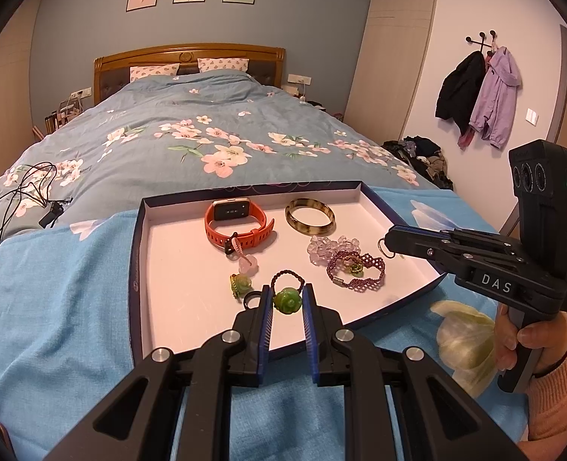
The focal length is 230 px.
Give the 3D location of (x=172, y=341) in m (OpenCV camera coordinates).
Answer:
(-0.083, 0.083, 0.145)

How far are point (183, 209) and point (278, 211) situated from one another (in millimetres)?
114

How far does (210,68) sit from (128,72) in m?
0.753

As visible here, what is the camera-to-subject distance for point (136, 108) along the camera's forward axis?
0.791 m

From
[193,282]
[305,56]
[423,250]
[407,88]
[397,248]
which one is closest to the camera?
[423,250]

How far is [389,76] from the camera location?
166.8 centimetres

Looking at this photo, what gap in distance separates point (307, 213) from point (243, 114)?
0.885m

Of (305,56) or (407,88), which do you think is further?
(305,56)

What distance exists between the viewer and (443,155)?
4.565 ft

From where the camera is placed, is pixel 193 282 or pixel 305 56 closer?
pixel 193 282

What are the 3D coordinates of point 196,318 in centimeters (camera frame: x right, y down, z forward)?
(-6.9, 6.9, 16.4)

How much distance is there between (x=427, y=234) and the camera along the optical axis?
0.151 meters

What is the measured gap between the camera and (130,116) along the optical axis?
2.197 ft

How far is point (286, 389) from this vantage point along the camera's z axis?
13.4 centimetres

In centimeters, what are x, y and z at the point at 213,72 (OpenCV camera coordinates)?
(-54.4, -122.9, 144.0)

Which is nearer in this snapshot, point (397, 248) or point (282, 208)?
point (397, 248)

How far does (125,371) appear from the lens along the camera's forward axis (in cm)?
11.4

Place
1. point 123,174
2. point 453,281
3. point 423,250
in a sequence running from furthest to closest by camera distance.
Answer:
point 123,174 → point 453,281 → point 423,250

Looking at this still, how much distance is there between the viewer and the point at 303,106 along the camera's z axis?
4.195 feet

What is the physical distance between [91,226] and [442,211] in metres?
0.568

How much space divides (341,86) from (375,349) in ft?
9.042

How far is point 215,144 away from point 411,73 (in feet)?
6.374

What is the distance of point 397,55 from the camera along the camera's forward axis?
1494mm
